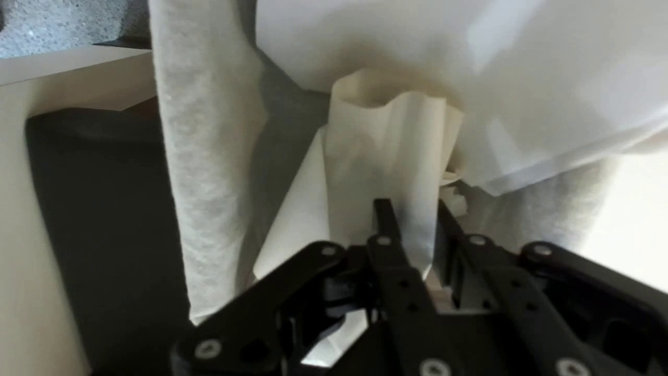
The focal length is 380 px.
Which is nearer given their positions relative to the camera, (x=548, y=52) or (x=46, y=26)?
(x=548, y=52)

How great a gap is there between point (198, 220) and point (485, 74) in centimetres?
11.7

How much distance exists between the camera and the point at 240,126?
0.491 feet

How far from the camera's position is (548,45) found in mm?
112

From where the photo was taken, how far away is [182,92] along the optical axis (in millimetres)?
121

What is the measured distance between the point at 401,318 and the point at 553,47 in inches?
3.54

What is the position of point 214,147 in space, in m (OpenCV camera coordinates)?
(-0.043, -0.015, 0.133)

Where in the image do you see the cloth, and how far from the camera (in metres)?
(376, 151), 0.159 metres

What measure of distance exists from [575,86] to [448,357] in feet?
0.29

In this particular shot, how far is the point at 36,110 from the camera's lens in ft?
1.77

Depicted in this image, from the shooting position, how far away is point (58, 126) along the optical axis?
1.754 feet

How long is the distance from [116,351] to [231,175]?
2.448ft

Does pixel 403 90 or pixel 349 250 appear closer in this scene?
pixel 349 250

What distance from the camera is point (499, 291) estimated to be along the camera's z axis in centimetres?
9.5

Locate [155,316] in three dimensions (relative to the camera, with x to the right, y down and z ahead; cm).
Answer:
(-31.3, 21.9, 66.1)

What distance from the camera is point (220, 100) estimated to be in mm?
129

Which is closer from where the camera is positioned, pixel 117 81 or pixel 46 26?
pixel 117 81

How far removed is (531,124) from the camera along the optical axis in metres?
0.13
